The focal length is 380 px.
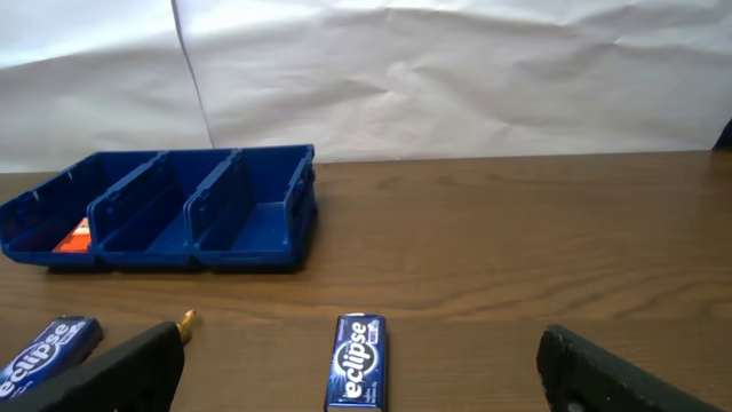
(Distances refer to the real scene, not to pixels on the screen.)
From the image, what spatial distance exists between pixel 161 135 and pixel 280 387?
0.497 meters

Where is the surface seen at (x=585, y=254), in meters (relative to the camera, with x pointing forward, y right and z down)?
(0.384, 0.228, 0.046)

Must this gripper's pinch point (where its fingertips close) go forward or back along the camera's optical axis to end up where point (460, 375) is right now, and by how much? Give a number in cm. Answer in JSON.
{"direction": "forward", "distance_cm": 17.4}

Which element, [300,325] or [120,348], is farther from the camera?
[300,325]

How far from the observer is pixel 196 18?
51.3cm

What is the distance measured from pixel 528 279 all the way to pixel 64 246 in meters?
0.484

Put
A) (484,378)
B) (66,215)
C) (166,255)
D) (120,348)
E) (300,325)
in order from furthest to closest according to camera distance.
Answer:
(66,215) > (166,255) > (300,325) > (484,378) > (120,348)

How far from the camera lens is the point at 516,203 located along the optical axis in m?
0.477

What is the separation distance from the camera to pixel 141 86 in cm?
56.7

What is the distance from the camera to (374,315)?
0.295 m

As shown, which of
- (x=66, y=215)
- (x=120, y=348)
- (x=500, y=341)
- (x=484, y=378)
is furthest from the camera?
(x=66, y=215)

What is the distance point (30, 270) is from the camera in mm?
411

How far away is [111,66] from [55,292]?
13.87 inches

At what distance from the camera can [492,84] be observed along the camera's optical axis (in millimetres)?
534

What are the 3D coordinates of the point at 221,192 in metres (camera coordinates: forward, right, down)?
(0.406, -0.155, -0.018)

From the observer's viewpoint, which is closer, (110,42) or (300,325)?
(300,325)

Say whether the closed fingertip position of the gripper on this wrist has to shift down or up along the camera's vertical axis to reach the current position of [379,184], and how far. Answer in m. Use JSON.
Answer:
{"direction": "up", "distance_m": 0.066}

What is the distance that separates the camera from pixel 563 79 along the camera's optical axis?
52.5 centimetres

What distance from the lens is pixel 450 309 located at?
1.083 feet

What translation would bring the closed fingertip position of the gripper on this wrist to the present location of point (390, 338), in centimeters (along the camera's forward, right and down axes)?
(20.7, 2.2, 7.5)

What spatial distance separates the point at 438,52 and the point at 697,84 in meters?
0.366

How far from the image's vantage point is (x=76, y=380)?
0.210 feet

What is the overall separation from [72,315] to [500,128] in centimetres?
57.3

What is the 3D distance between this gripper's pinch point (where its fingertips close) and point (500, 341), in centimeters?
23.8

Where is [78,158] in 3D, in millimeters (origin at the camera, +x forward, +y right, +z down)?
(643, -494, -88)

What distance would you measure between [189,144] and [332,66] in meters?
0.272

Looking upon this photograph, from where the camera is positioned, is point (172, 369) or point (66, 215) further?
point (66, 215)
